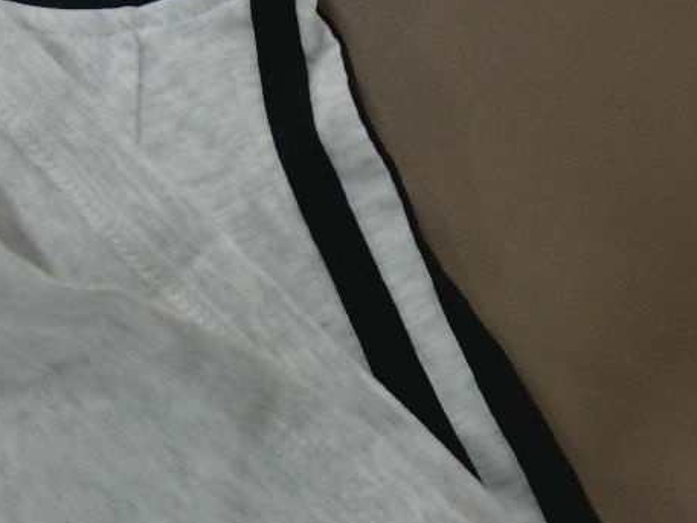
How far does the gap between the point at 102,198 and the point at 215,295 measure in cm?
3.7

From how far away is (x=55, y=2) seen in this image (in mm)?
177

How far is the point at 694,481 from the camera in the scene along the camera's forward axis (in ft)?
0.533

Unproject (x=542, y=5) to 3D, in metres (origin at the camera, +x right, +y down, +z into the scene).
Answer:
(0.048, -0.063, 0.171)

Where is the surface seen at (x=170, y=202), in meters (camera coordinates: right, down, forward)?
(-0.044, -0.015, 0.171)

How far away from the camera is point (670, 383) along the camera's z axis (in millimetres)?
164

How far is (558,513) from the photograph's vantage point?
0.535 ft

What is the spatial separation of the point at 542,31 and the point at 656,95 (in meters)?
0.031

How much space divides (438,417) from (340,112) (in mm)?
75

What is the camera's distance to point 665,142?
168 mm

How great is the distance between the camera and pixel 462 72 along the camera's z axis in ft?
0.561

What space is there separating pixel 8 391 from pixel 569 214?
0.141 meters

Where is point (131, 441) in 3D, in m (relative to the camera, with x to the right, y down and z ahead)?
(-0.051, 0.042, 0.167)

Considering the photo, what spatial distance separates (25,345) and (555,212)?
13.0 centimetres

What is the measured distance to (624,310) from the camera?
166 millimetres

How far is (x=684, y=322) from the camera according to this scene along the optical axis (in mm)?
165

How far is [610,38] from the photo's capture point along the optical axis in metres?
0.170

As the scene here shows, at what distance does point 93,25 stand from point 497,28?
10.2 cm
